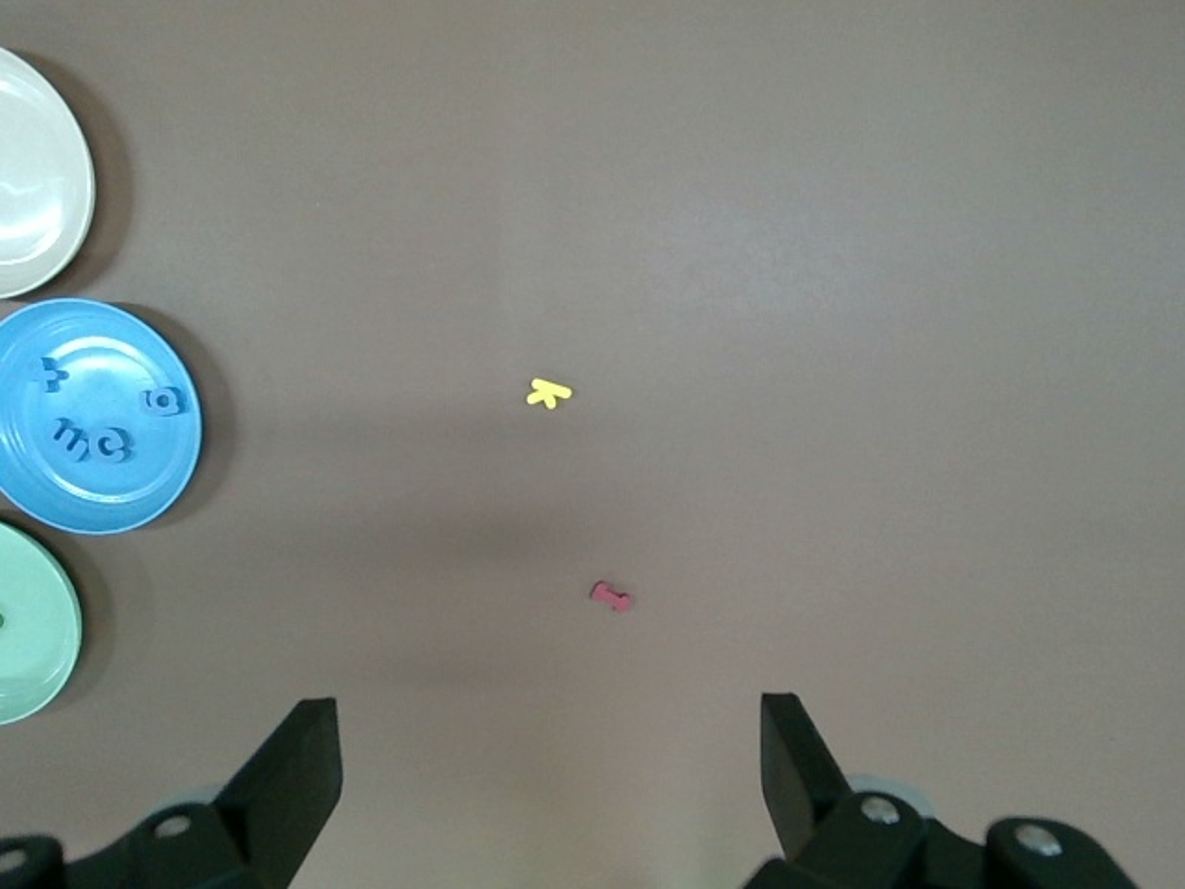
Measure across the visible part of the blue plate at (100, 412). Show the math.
Physical span ≈ 19.4 cm
Edge pixels: (100, 304), (100, 532)
Span in pixels = 532 - 304 = 228 px
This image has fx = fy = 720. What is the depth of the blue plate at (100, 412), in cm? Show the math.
Distance from the camera = focal length · physical span / span in pixels = 720 · 19.4 / 228 = 61.3 cm
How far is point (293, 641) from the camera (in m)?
0.646
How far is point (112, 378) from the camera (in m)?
0.607
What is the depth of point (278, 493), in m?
0.623
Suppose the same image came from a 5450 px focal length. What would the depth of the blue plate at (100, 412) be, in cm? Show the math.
Distance from the camera = focal length · physical span / span in pixels = 5450 · 19.4 / 228 = 463.7 cm
